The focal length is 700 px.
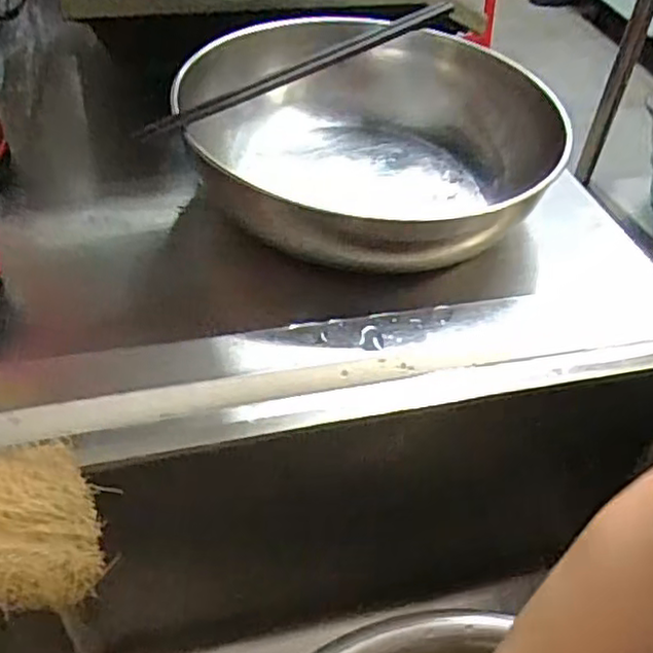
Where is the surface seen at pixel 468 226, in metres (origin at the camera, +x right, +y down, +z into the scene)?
(0.095, -0.067, 0.475)

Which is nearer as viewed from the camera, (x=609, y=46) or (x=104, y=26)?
(x=104, y=26)

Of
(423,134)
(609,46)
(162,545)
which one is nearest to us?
(162,545)

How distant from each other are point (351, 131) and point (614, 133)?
4.386 ft

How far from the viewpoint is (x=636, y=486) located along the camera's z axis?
348mm

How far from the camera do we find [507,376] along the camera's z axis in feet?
1.423

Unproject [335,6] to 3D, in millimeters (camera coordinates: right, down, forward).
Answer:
(9, -307, 689)

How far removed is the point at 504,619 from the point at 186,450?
0.265 meters

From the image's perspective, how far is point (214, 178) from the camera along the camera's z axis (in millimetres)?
482

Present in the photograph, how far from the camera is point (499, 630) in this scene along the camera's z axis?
1.573 feet

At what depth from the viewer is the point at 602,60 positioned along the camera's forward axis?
2461 millimetres

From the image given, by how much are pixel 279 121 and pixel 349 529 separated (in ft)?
1.229

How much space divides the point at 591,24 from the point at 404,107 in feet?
7.247

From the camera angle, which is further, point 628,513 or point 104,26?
point 104,26

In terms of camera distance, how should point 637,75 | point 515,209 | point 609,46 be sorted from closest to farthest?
1. point 515,209
2. point 637,75
3. point 609,46

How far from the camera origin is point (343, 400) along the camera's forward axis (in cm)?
41.4

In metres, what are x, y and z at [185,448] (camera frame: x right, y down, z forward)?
(-0.077, 0.067, 0.382)

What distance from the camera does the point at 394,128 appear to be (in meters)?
0.652

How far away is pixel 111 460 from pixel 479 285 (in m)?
0.328

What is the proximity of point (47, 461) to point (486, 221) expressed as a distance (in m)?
0.308

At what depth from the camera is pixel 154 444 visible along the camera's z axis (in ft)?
1.246

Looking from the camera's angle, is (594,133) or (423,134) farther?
(594,133)

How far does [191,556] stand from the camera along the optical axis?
566 millimetres
